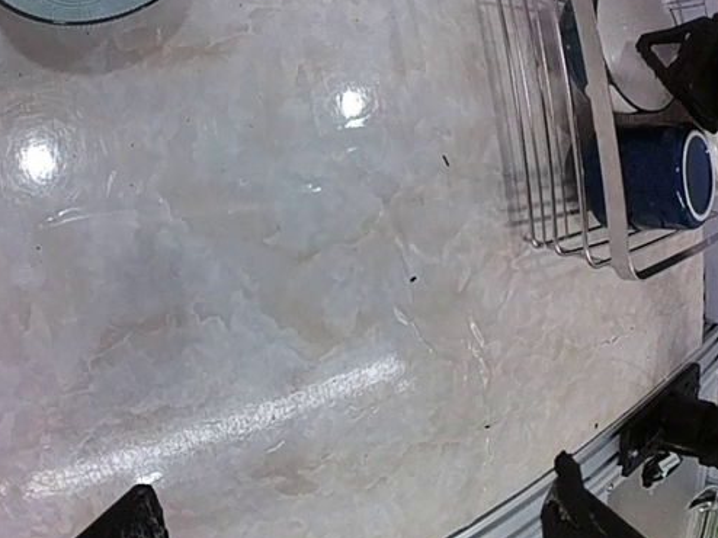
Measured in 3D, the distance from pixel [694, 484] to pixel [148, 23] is thirty-six inches.
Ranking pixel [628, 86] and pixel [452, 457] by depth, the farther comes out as pixel [452, 457].
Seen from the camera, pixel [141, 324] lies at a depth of ten inches.
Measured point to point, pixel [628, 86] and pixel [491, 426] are eleven inches apart.
